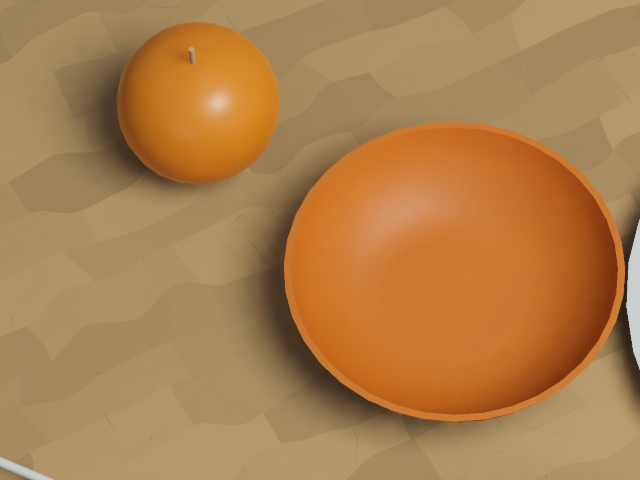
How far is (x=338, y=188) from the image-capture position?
1.144 m

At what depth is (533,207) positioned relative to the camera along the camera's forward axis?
1.152m

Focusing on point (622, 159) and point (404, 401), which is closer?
point (404, 401)

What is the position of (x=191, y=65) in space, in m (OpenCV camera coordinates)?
(-0.054, -0.074, 1.129)

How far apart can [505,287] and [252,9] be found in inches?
7.28

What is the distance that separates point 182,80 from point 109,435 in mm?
153

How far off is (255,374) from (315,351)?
0.043m

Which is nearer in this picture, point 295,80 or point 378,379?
point 378,379

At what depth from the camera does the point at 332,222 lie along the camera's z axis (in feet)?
3.753

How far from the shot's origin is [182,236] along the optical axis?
116.4 centimetres

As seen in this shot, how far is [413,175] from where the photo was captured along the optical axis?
3.796 feet

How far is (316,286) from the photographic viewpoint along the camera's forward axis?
1131mm

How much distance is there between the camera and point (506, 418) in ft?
3.665

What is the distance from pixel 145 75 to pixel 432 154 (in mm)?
129

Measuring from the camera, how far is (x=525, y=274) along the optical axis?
1146 mm

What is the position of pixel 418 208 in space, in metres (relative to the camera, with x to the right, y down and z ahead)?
(0.043, -0.014, 1.159)

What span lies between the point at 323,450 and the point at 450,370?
64 millimetres

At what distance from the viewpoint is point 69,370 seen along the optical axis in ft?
3.719

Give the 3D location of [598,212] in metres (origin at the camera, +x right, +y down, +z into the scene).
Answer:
(0.118, -0.012, 1.128)

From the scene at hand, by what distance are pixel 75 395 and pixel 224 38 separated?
16.5cm
